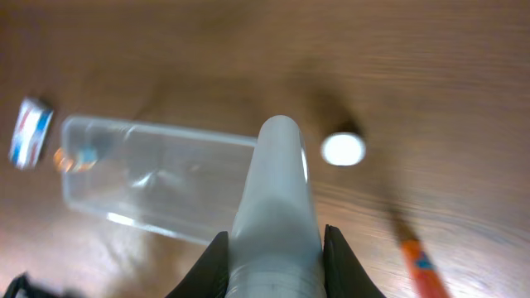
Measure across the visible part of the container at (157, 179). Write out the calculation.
Actual size ≈ 19.1 cm
Opposite edges: (143, 229), (159, 124)
Size in the image = √((159 − 143)² + (229 − 124)²) = 106 px
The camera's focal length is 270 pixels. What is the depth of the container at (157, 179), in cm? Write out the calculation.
Distance from the camera = focal length × actual size / size in the image = 270 × 19.1 / 106 = 48.7 cm
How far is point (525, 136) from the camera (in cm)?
29.3
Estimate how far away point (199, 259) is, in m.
0.072
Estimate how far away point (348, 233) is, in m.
0.364
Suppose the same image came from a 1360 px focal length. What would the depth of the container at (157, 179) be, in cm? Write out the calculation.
Distance from the camera = focal length × actual size / size in the image = 1360 × 19.1 / 106 = 245.1 cm
